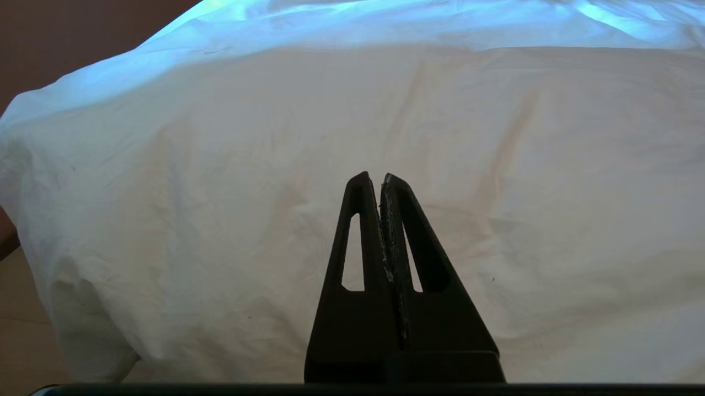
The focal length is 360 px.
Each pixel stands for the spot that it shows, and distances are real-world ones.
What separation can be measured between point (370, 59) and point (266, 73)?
11.4 centimetres

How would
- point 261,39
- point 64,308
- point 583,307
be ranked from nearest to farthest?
point 583,307 < point 64,308 < point 261,39

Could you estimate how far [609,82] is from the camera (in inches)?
14.17

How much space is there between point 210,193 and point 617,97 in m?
0.39

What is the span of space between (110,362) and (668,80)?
27.90 inches

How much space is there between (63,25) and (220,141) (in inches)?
44.92

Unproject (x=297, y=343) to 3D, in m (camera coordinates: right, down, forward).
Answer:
(-0.047, 0.124, 0.307)

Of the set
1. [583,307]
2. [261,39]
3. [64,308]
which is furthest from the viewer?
[261,39]

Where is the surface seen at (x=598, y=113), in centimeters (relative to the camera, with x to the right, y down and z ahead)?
(23.1, -8.2, 33.0)

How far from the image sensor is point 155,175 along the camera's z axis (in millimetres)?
318

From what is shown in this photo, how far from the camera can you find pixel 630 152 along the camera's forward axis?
0.986 ft

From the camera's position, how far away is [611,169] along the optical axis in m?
0.29

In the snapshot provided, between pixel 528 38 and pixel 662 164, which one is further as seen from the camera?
pixel 528 38

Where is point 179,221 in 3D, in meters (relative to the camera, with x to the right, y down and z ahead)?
(-0.152, 0.019, 0.312)

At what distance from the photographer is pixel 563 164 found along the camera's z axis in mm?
302

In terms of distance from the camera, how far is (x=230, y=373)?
33.1 centimetres

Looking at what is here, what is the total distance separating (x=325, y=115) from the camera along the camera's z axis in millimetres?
337

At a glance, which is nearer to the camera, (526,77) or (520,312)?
(520,312)

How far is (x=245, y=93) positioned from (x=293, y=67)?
63 mm

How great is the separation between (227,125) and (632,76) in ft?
1.36

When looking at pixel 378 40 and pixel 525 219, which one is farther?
pixel 378 40

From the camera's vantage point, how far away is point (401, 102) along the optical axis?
351 millimetres

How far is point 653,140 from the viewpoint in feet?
1.00
